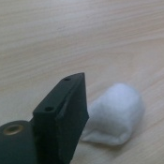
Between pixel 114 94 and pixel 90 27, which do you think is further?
pixel 90 27

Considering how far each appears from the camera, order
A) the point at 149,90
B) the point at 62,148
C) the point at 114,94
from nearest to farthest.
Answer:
the point at 62,148 → the point at 114,94 → the point at 149,90

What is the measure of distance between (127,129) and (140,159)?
0.03 metres

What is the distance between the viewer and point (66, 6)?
0.657 ft

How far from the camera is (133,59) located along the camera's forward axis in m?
0.17

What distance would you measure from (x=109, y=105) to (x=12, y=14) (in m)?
0.12

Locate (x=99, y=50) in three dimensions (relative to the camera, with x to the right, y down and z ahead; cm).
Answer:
(1.6, -2.8, 17.7)

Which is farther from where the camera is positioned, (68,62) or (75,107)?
(68,62)

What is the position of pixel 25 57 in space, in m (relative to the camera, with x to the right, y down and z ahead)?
(-0.042, -0.019, 0.170)

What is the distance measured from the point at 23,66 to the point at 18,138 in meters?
0.11

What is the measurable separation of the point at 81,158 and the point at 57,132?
70 mm

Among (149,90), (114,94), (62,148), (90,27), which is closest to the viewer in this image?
(62,148)

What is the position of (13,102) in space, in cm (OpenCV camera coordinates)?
(-4.5, 1.4, 15.2)

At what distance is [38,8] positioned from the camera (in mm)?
197

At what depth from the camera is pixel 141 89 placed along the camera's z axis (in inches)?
6.29

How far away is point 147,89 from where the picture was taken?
160mm

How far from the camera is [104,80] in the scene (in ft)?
0.54

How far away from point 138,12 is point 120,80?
0.09 m

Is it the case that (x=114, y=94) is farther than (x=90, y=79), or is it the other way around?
(x=90, y=79)

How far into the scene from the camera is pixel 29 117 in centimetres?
14.7

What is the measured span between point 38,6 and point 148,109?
13.7 centimetres

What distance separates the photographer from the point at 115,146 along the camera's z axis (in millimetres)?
139

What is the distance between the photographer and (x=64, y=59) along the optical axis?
171 mm
